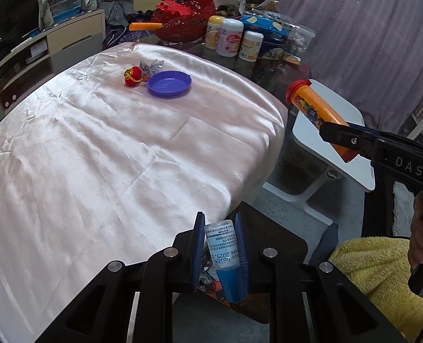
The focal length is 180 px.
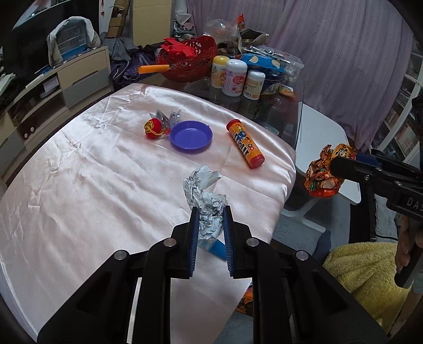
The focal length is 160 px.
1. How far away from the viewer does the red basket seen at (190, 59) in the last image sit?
Approx. 367 mm
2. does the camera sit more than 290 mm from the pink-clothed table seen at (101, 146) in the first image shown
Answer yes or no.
No
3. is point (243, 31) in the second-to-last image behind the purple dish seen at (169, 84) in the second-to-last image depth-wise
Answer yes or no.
Yes
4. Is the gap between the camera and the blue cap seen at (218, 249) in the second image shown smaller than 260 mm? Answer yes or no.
Yes
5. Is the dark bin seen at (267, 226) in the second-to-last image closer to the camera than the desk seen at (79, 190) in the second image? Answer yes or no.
No
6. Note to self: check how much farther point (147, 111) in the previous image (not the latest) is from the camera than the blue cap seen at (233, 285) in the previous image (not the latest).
Approx. 153 mm
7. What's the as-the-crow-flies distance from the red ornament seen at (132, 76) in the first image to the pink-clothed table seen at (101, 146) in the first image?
Approx. 150 mm
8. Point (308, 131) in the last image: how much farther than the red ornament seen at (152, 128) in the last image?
Approx. 338 mm
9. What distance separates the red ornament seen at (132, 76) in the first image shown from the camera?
Approx. 272 mm
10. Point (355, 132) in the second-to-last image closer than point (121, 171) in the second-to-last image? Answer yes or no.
Yes
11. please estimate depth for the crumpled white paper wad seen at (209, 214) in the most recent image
Approx. 117 mm
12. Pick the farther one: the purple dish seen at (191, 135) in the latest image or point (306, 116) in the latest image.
Point (306, 116) in the latest image
